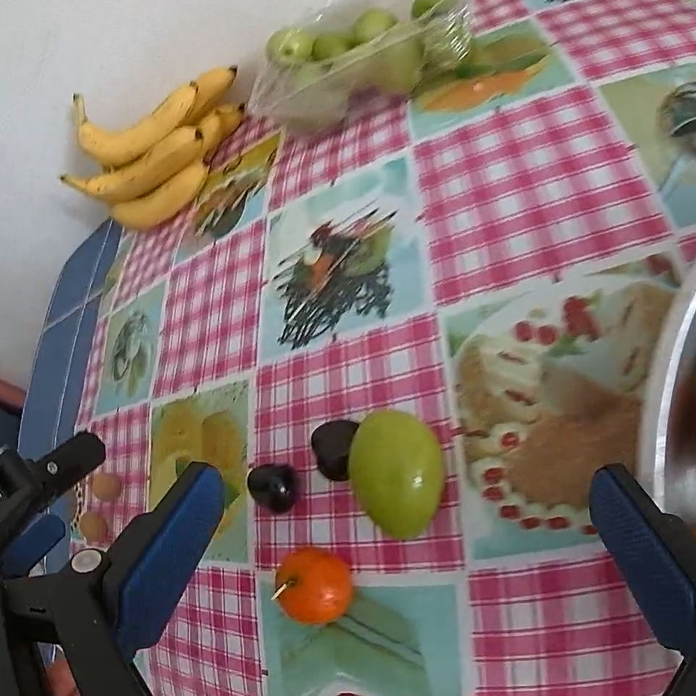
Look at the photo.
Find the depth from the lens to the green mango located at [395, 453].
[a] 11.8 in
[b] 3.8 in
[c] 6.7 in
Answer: c
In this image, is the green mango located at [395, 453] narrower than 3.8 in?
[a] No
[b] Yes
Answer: b
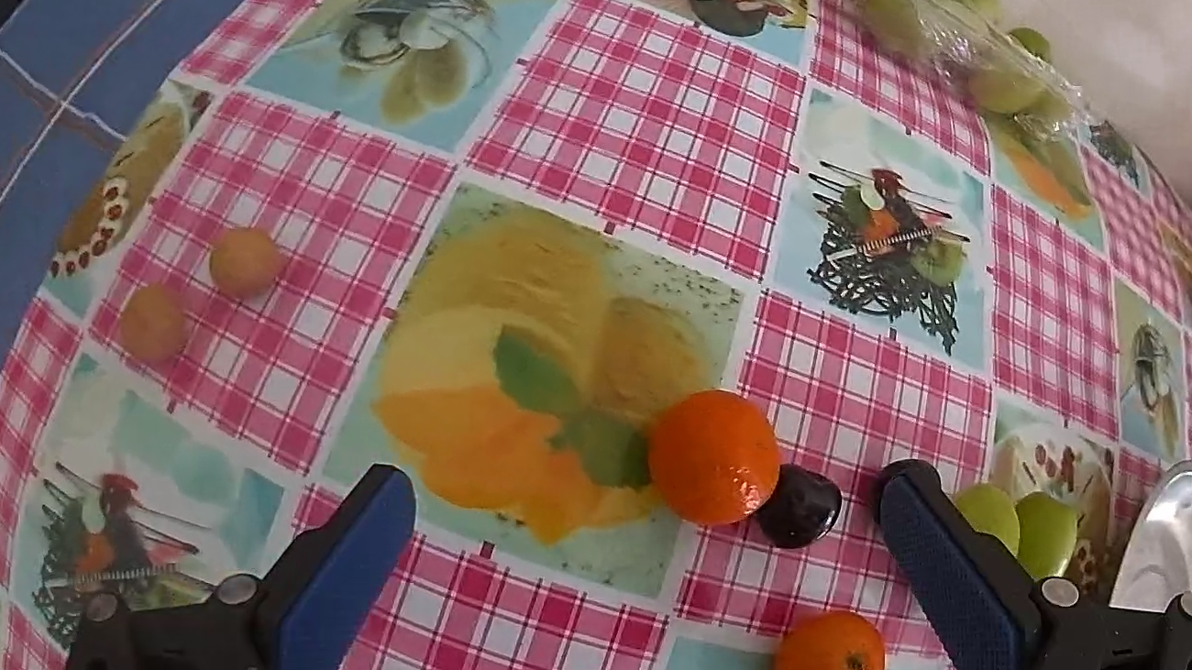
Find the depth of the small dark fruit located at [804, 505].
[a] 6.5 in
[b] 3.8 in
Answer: a
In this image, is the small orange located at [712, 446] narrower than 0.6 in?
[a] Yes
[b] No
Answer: b
